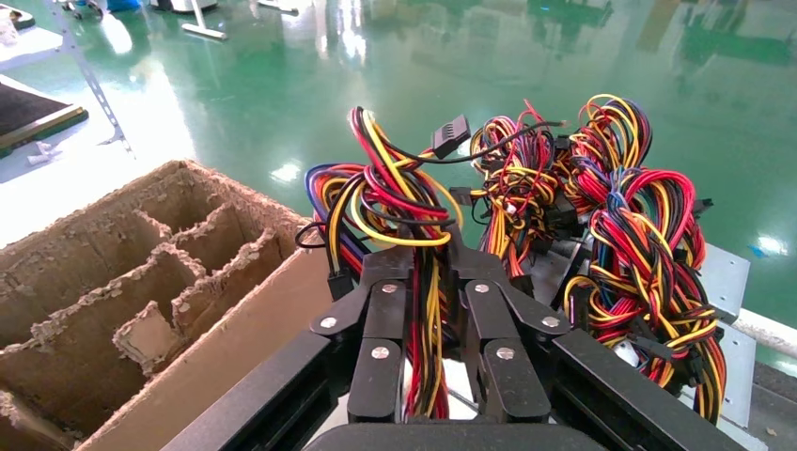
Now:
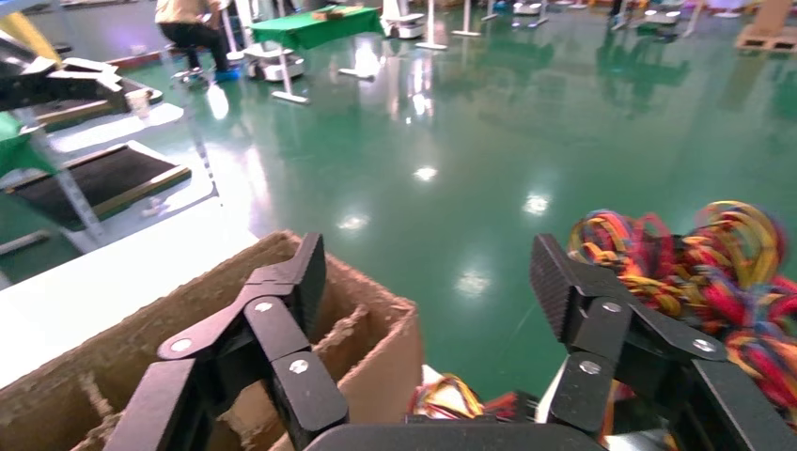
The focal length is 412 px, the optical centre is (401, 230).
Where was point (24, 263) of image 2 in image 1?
out of view
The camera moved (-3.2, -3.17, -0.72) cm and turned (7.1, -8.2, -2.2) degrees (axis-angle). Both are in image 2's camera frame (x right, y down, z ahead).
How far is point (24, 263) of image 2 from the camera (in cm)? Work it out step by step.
Match in image 1: out of view, so can't triangulate
Estimated depth ≈ 189.5 cm
